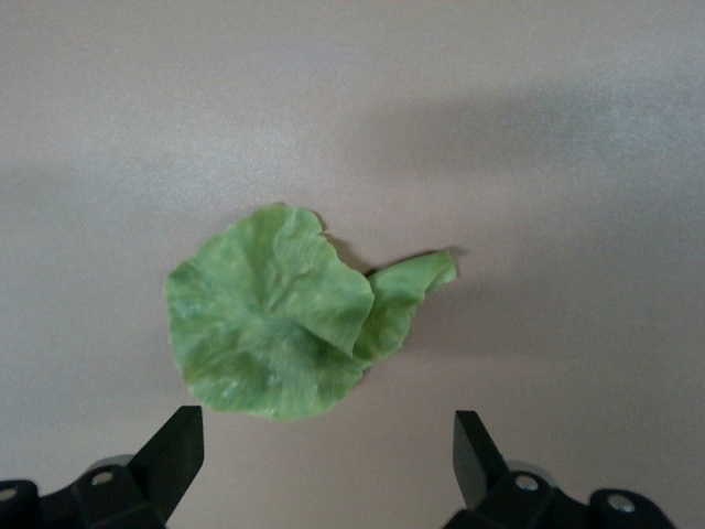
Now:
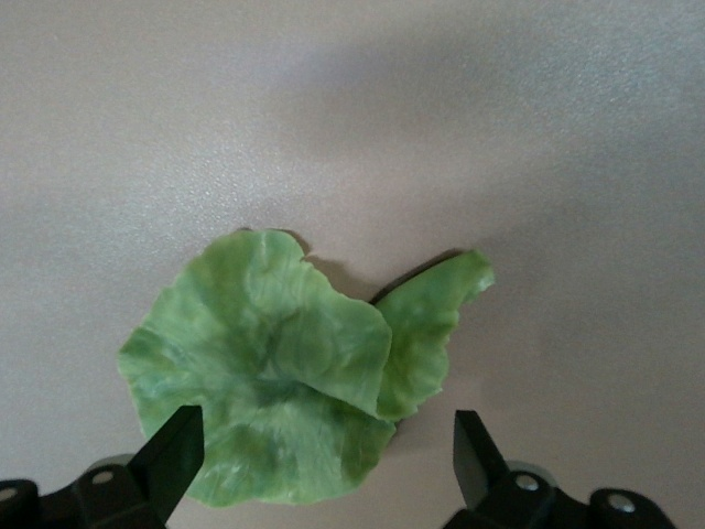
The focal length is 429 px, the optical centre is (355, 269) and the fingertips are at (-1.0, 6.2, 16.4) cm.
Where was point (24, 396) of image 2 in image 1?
[83, 297]
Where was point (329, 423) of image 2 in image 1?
[315, 359]
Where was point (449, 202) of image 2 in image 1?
[435, 214]
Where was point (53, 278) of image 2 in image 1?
[128, 211]
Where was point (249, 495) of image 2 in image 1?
[241, 406]
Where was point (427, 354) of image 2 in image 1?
[396, 318]
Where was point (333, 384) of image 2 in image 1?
[324, 329]
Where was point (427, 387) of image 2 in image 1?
[392, 342]
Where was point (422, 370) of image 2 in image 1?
[390, 329]
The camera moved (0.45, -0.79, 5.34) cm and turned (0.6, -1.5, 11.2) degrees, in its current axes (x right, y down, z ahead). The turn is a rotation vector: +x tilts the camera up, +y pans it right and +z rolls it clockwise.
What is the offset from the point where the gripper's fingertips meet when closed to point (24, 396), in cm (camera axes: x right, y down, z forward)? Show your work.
In image 1: (83, 297)
Lens distortion: small
Corrected for the turn = (83, 297) rotated by (-0.6, 1.5, -11.2) degrees = (109, 351)
Parallax in x = 109 − 24 = 85 px
Pixels from centre = 109 − 355 = -246 px
Depth = (focal length × move right − pixels from centre × move ahead) / parallax = (429 × 0.45 − (-246) × 5.34) / 85 = (193.05 − (-1313.64)) / 85 = 1506.69 / 85 = 17.7 cm
Right of the camera ≈ -13.9 cm
Down from the camera ≈ 5.3 cm
Offset = (right, down, depth) − fingertips = (-13.9, 5.3, 17.7) − (-1.0, 6.2, 16.4) = (-12.9, -0.9, 1.3) cm
Would closing now pinch that exact spot? no
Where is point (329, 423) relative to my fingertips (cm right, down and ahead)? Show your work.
In image 1: (315, 359)
Lens distortion: small
Corrected for the turn = (315, 359) rotated by (-0.6, 1.5, -11.2) degrees = (345, 369)
Parallax in y = 369 − 423 = -54 px
Pixels from centre = 369 − 269 = 100 px
Depth = (focal length × move down − pixels from centre × move ahead) / parallax = (429 × (-0.79) − 100 × 5.34) / (-54) = (-338.91 − 534) / (-54) = -872.91 / (-54) = 16.2 cm
Right of the camera = (x − centre x) × depth / focal length = (329 − 355) × 16.2 / 429 = -1.0 cm
Down from the camera = (y − centre y) × depth / focal length = (423 − 269) × 16.2 / 429 = 5.8 cm
Offset = (right, down, depth) − fingertips = (-1.0, 5.8, 16.2) − (-1.0, 6.2, 16.4) = (0.0, -0.4, -0.2) cm
Would closing now pinch that exact spot? yes
